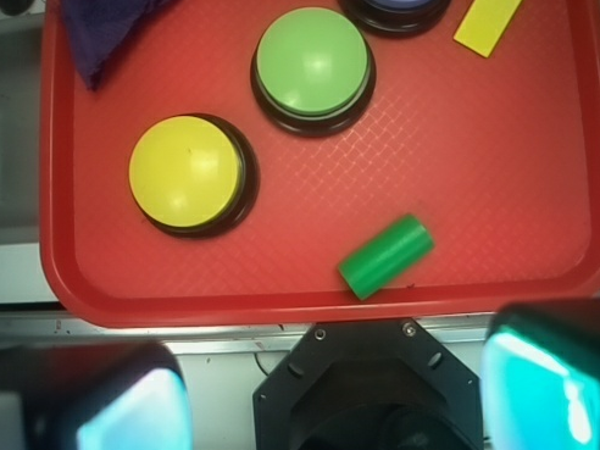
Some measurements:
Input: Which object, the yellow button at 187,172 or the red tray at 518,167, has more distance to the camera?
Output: The red tray.
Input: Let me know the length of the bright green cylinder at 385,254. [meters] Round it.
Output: About 0.06m.
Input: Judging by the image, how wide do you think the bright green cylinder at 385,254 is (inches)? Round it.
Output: About 1in.
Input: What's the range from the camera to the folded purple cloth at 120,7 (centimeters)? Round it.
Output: About 27cm.
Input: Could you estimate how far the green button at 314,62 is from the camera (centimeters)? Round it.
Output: About 25cm.
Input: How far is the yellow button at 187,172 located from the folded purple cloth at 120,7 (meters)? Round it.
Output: About 0.13m.
